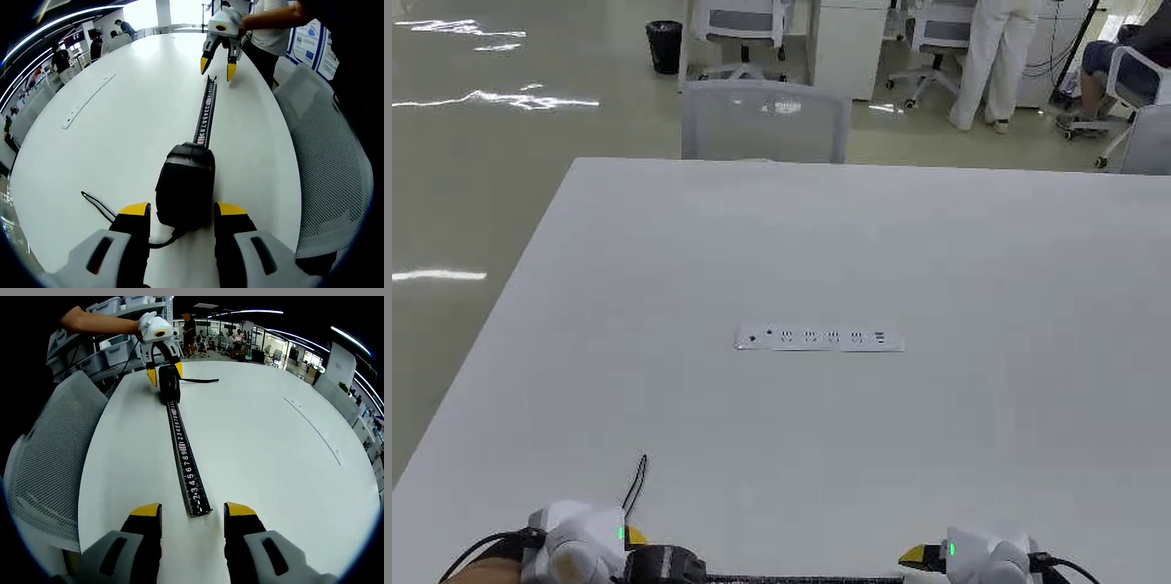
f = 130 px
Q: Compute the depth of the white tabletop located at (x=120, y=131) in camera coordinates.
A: I'd say 0.219 meters.
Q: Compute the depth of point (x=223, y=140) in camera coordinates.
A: I'd say 0.204 meters.
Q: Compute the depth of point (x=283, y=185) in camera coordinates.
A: I'd say 0.156 meters.
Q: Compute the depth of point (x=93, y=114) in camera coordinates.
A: I'd say 0.257 meters.
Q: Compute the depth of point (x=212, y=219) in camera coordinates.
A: I'd say 0.139 meters.
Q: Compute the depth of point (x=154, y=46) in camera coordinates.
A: I'd say 0.652 meters.
